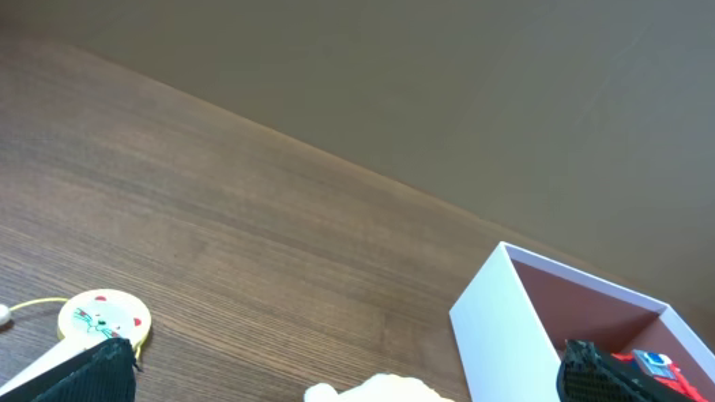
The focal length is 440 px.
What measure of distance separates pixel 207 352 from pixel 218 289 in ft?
0.188

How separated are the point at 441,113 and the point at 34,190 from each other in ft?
1.496

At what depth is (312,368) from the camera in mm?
304

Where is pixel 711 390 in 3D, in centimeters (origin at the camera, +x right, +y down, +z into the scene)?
(28.4, 15.2, 35.4)

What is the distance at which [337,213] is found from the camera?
0.493 meters

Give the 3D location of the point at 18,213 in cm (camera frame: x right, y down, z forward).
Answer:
(-24.4, 0.9, 31.1)

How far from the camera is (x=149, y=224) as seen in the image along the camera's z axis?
35.7 centimetres

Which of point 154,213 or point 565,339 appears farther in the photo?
point 565,339

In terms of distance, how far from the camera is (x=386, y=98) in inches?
23.03

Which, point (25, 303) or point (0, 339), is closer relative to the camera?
point (0, 339)

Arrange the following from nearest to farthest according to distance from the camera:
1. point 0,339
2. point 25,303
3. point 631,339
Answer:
point 0,339
point 25,303
point 631,339

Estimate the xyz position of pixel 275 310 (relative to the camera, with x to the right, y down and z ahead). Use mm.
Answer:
(-62, 83, 335)

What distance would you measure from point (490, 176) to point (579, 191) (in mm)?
131

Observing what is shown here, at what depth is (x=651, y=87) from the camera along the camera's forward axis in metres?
0.563

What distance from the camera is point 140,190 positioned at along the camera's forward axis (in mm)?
387

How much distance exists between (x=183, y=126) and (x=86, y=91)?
108mm

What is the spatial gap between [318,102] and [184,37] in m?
0.187

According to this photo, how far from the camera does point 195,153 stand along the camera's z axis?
477mm

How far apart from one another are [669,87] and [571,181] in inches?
6.43

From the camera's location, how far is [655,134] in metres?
0.592

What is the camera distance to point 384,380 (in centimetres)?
24.6

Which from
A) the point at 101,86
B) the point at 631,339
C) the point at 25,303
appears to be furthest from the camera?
the point at 101,86
